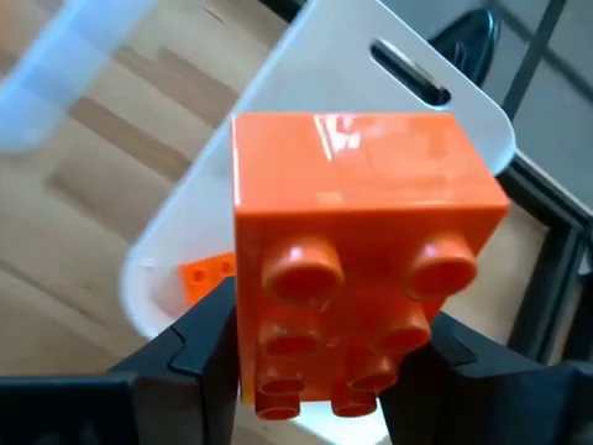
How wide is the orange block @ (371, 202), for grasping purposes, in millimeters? Approximately 32 mm.
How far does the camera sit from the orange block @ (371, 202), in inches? Roughly 2.0 in.
